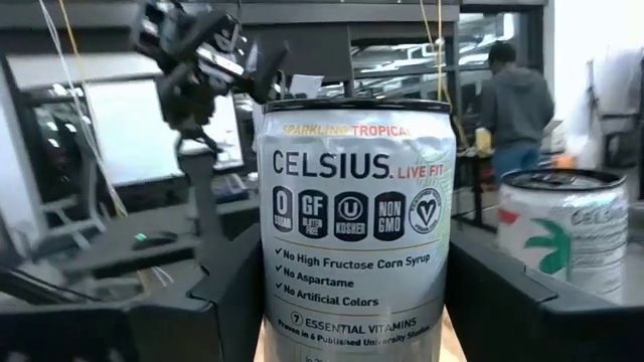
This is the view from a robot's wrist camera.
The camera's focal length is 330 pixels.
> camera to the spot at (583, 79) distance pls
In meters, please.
4.618 meters
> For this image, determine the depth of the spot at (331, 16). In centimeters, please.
354.5 centimeters
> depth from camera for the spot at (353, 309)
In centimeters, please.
7.6 centimeters
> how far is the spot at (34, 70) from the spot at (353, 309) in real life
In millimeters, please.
3927 millimeters
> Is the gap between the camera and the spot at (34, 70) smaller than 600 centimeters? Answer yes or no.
yes
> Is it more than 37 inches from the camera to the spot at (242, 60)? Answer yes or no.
no
